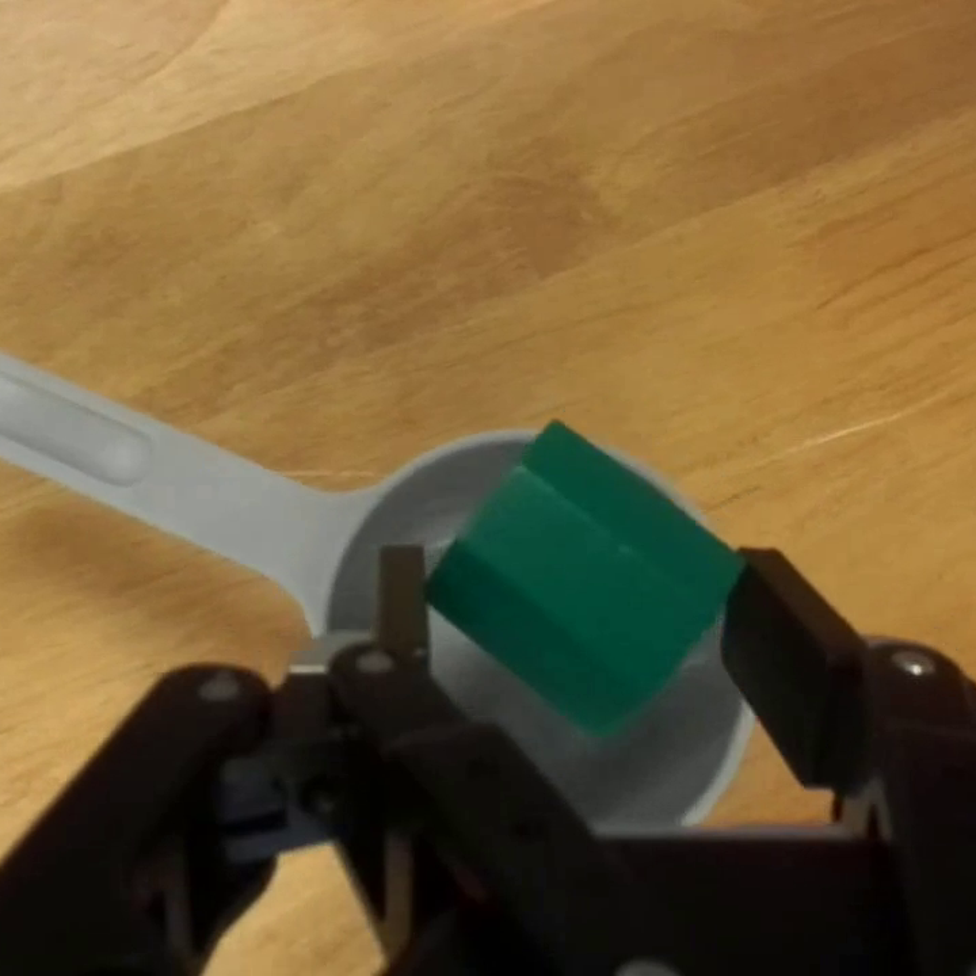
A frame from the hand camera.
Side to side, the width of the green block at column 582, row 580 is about 4 cm.
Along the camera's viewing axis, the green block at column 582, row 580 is 16 cm out.
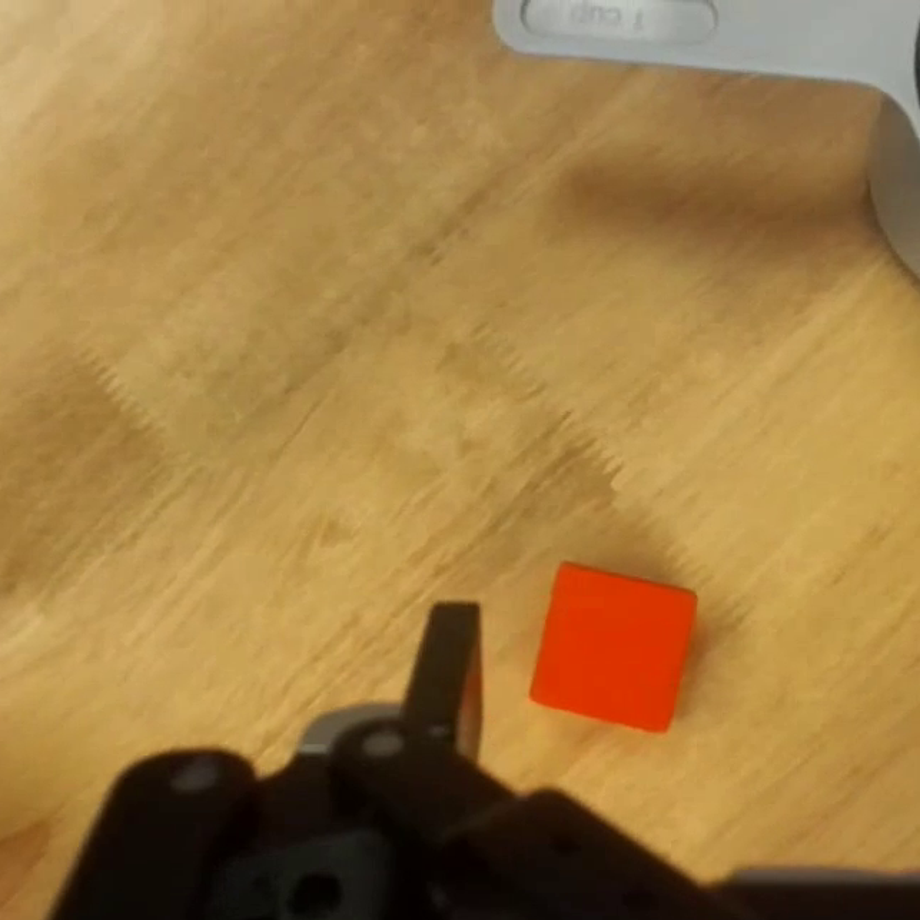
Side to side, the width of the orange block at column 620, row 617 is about 3 cm.
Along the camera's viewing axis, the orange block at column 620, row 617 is 24 cm out.
